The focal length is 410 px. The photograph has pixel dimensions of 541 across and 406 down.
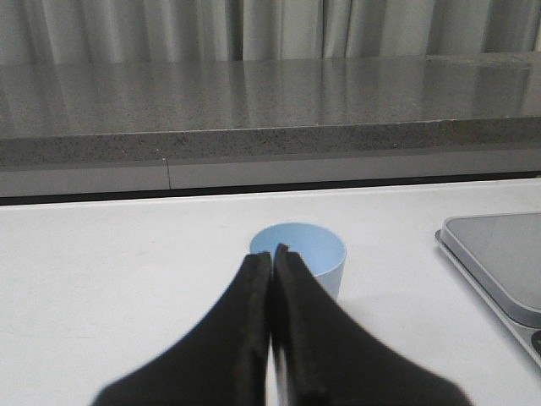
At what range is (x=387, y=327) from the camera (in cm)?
35.5

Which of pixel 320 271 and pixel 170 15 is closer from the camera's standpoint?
pixel 320 271

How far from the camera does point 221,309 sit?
0.286 ft

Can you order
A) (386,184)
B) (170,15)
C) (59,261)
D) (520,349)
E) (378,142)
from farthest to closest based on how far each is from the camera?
(170,15) > (386,184) > (378,142) > (59,261) > (520,349)

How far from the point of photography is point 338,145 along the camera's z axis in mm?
567

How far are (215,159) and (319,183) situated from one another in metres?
0.155

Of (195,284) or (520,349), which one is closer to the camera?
(520,349)

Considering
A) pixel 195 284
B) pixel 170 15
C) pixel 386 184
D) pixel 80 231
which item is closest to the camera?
pixel 195 284

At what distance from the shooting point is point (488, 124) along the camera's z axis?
0.573m

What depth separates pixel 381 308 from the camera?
37.6cm

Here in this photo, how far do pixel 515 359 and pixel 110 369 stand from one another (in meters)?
0.310

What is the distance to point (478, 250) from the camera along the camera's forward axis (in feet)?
1.284

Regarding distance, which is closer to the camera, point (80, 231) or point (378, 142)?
point (80, 231)

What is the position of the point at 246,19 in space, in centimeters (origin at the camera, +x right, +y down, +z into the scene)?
(-6.4, -42.8, 108.0)

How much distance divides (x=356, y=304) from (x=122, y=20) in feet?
3.177

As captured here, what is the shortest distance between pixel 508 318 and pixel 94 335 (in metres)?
0.340

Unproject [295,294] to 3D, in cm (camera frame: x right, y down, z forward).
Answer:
(0.5, 2.5, 9.3)

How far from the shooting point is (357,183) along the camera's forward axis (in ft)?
1.994

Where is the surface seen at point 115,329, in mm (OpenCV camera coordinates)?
(-133, 124, 357)

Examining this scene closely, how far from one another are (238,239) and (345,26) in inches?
32.51

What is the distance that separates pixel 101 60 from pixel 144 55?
0.373ft

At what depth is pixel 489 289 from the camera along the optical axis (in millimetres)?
356

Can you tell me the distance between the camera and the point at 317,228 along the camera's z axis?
1.139 ft
